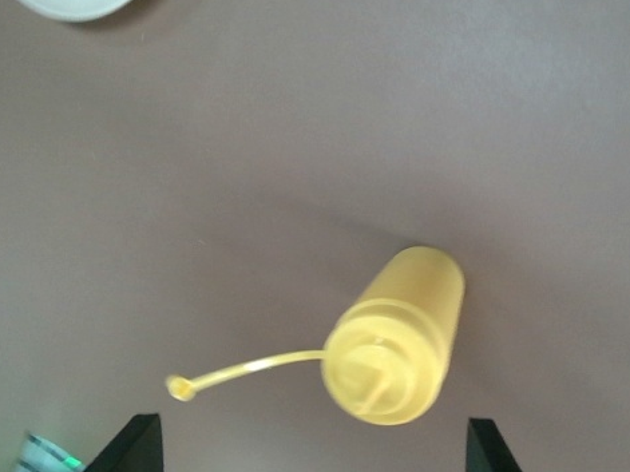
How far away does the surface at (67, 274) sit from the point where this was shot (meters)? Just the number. 0.530
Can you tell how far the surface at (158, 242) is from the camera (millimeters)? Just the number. 487
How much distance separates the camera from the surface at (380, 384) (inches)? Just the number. 10.0
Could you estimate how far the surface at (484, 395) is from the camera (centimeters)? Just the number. 41.3
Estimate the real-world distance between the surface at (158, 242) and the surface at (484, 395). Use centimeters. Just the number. 31.7
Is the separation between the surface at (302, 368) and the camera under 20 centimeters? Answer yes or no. no
